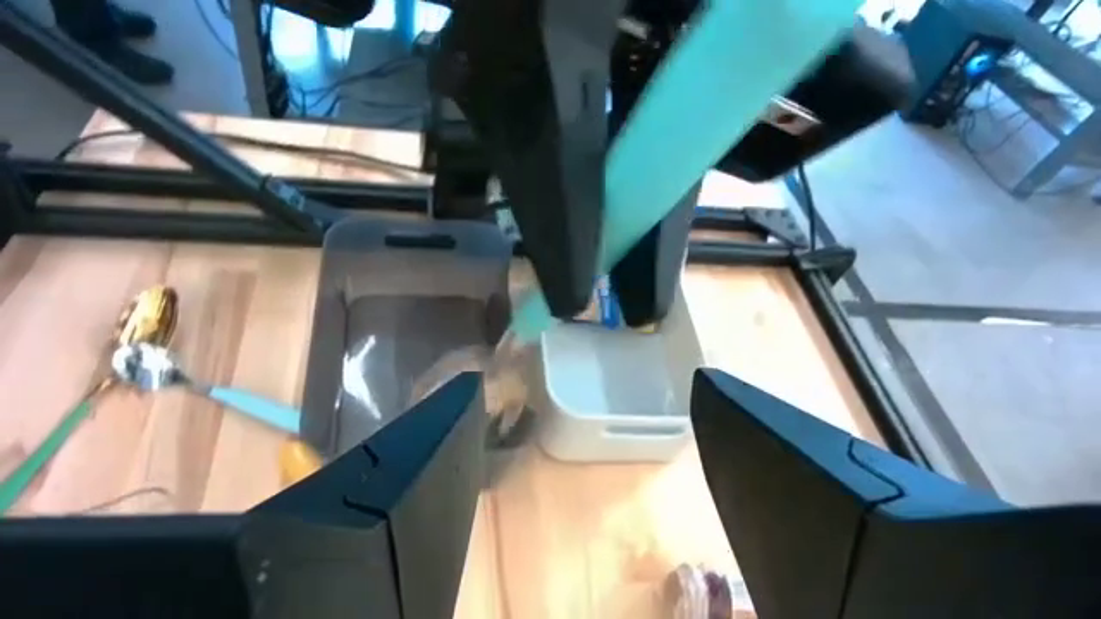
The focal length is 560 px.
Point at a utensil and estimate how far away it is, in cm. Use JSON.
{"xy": [688, 128], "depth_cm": 9.7}
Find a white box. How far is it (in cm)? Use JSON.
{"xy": [611, 387], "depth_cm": 46.7}
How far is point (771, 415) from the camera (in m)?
0.087
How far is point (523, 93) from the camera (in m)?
0.125
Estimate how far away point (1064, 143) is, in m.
2.555
